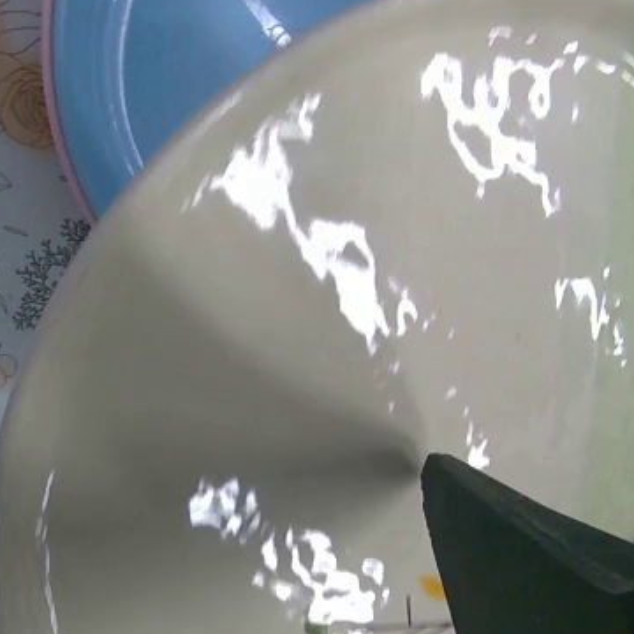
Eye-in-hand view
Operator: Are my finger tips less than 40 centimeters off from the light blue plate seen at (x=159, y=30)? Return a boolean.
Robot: True
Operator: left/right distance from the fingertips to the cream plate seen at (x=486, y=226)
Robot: Right by 5.4 centimeters.
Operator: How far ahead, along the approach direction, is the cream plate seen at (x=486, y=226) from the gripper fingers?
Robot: 3.4 centimeters.
